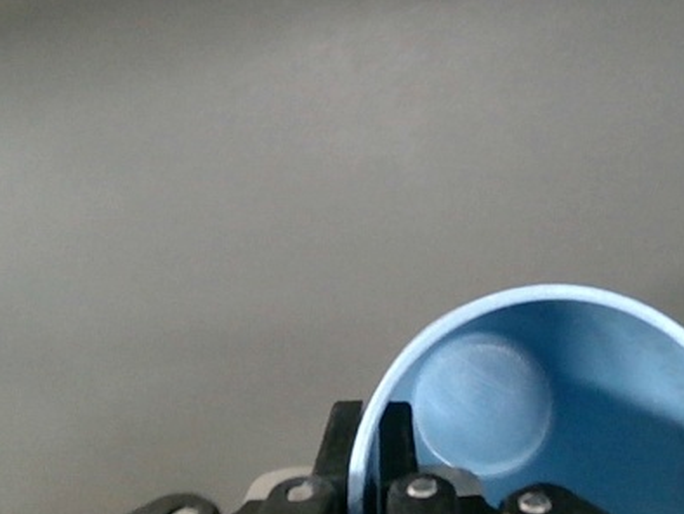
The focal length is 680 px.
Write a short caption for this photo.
Gripper holding a cup's rim

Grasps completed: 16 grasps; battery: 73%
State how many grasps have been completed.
16 grasps have been completed.

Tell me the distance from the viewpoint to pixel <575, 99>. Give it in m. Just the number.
0.472

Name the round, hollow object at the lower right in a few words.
A blue cup

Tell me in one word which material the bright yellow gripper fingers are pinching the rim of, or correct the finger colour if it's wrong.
Black

